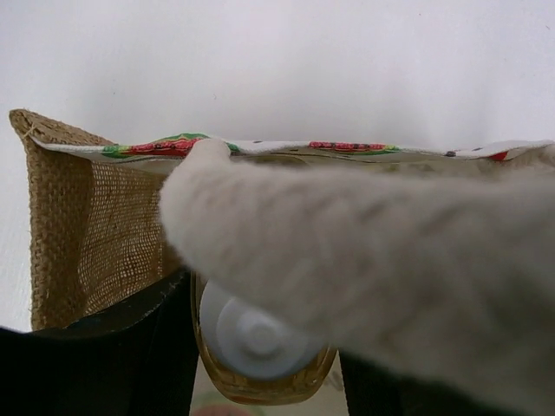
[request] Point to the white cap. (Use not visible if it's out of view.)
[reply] (x=260, y=342)
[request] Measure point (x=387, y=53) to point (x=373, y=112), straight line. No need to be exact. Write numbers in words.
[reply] Forty-nine millimetres
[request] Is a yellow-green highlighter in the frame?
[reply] No
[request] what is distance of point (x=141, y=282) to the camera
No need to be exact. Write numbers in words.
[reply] One hundred eighty-one millimetres
